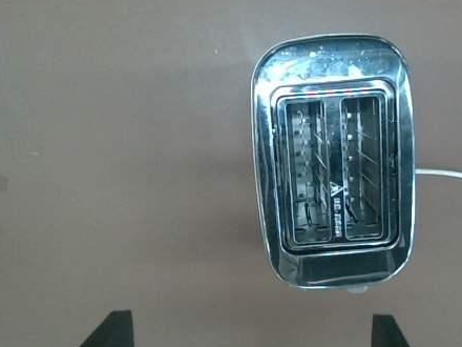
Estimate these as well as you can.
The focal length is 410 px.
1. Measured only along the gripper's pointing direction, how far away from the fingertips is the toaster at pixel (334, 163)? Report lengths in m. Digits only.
0.24
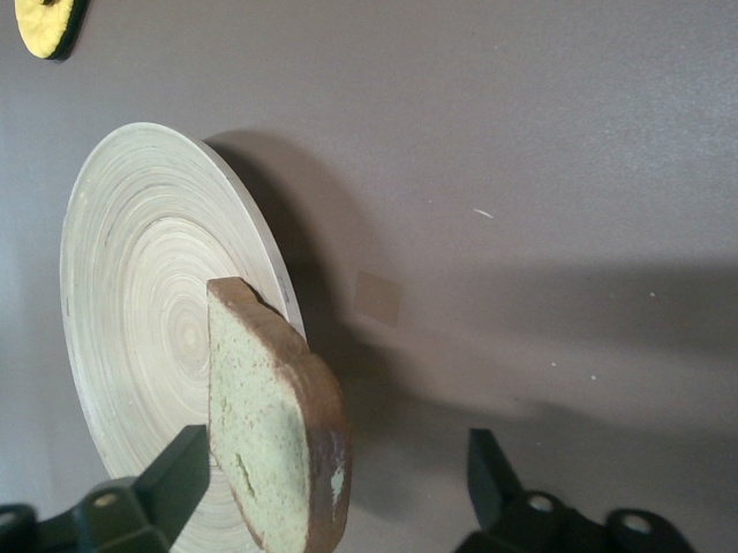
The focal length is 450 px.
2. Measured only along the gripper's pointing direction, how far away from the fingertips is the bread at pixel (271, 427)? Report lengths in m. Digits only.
0.03
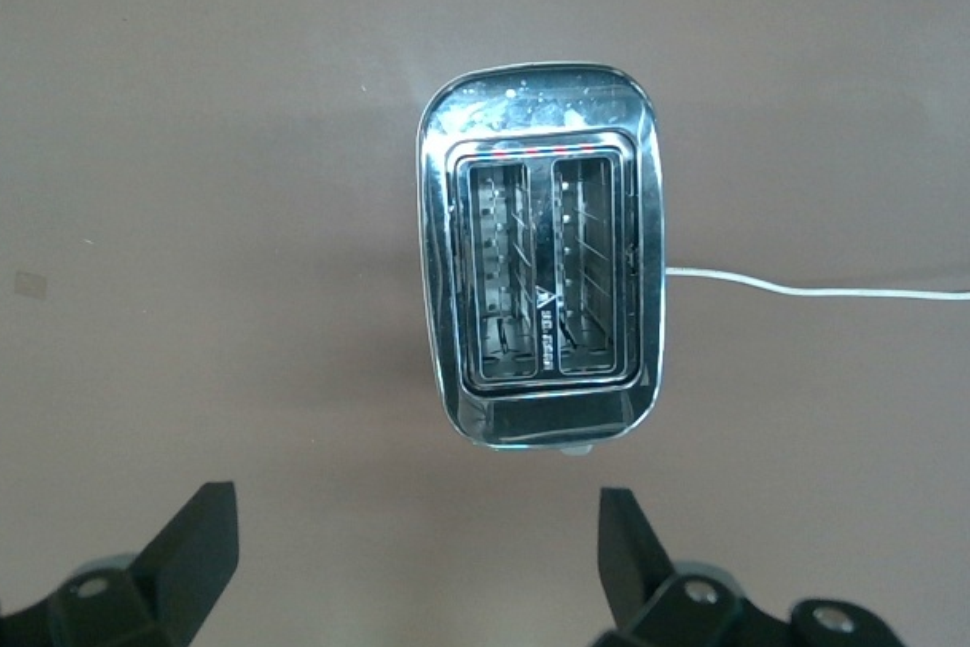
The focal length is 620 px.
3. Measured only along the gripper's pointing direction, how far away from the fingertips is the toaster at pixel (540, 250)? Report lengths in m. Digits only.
0.24
